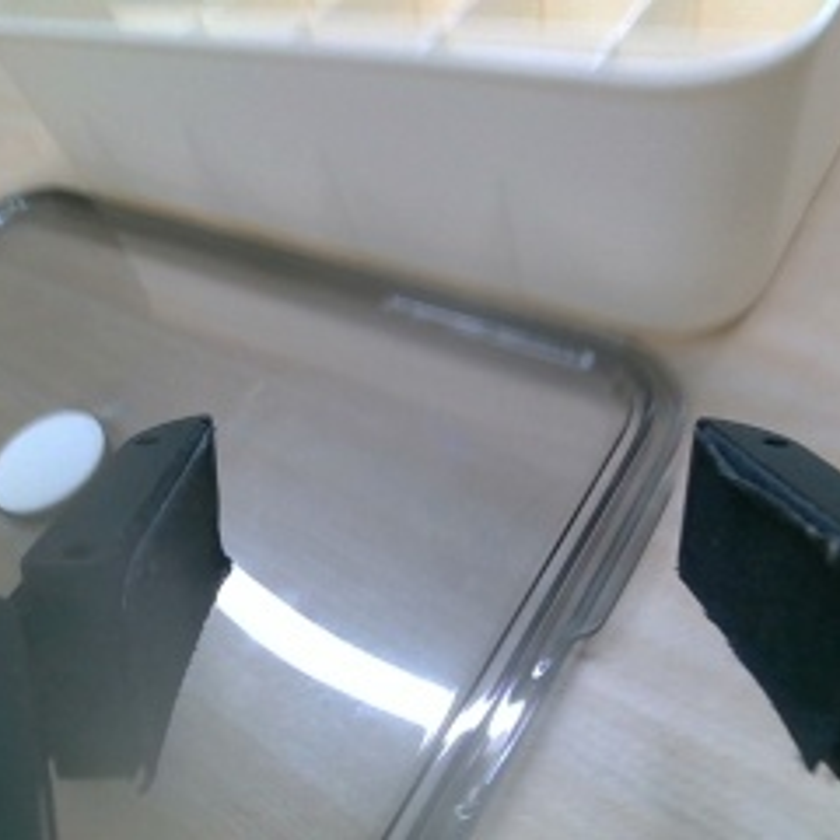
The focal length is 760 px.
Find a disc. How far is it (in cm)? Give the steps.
Pixel: (47, 463)
Edges: (0, 507), (94, 413)
Size in pixels = sqrt((94 - 0)^2 + (507 - 413)^2) = 133 px
Actual size ≈ 3.7 cm
Depth = focal length * actual size / size in pixels = 760 * 3.7 / 133 = 21.1 cm
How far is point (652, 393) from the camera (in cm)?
18.8
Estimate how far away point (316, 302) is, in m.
0.24
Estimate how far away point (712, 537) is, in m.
0.09
